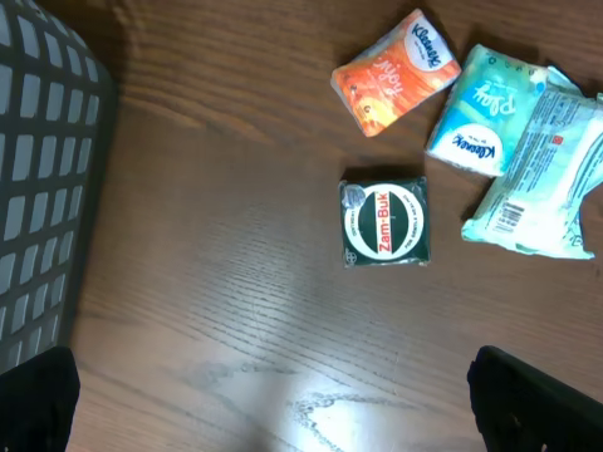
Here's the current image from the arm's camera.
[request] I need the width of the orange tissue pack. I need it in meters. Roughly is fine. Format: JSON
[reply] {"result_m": 0.05}
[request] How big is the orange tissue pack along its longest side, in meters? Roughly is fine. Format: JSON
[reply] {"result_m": 0.08}
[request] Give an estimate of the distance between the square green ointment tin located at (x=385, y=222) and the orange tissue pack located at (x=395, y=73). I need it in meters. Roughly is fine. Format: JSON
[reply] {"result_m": 0.10}
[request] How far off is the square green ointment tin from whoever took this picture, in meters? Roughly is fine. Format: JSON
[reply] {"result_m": 0.29}
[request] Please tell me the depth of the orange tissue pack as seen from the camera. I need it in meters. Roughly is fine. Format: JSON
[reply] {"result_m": 0.27}
